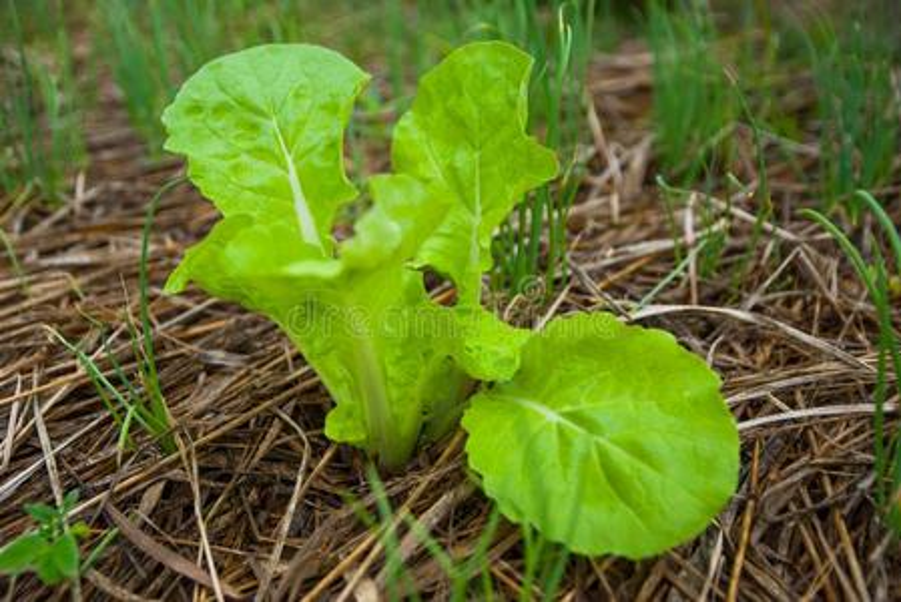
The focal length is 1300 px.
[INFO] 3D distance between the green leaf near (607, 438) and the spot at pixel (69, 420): 19.5 cm
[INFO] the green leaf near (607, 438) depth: 38.3 cm
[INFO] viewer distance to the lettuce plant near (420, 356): 41.5 cm
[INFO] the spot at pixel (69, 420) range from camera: 45.8 cm
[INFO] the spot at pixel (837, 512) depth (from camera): 39.9 cm
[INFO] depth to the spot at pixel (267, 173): 43.1 cm
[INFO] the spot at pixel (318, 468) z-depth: 42.1 cm
